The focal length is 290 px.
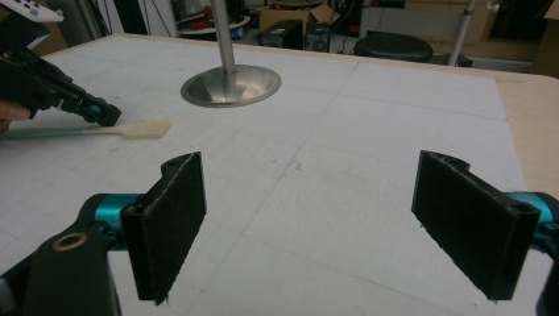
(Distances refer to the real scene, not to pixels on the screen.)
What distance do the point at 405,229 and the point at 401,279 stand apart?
4.2cm

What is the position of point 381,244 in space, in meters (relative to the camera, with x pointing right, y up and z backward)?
(0.072, -0.062, -0.202)

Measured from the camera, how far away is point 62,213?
23.7cm

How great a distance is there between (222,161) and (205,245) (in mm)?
99

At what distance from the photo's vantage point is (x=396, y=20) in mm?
1856

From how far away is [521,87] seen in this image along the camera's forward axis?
39.8 centimetres

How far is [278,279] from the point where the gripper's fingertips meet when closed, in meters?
0.103

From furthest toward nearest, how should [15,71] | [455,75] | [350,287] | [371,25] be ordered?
[371,25] > [455,75] > [15,71] > [350,287]

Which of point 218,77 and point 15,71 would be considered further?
point 218,77

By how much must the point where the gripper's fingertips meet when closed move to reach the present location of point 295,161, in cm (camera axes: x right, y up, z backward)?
(0.7, 0.3, -16.8)

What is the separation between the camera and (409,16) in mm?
1807

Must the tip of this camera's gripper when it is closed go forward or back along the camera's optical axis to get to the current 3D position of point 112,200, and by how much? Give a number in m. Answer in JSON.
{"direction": "back", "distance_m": 0.036}

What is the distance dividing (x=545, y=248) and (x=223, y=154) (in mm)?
257

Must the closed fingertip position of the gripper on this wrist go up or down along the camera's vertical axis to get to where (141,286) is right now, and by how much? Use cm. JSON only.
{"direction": "down", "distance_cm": 2.4}

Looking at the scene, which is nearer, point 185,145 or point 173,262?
point 173,262

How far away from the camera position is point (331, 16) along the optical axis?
2.693 metres

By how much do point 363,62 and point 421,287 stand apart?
392mm

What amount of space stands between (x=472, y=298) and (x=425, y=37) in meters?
2.049

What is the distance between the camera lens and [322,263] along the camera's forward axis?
0.630ft

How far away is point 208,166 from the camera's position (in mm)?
278

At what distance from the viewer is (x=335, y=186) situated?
250 mm

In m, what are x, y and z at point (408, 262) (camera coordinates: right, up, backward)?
(0.086, -0.071, -0.190)

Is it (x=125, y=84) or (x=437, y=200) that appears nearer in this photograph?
(x=437, y=200)

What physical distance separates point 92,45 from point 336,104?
59.5cm

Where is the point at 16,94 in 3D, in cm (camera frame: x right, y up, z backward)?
(-25.1, 6.0, -27.2)

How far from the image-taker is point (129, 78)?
1.555 ft

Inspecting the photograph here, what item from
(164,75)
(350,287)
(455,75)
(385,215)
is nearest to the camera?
(350,287)
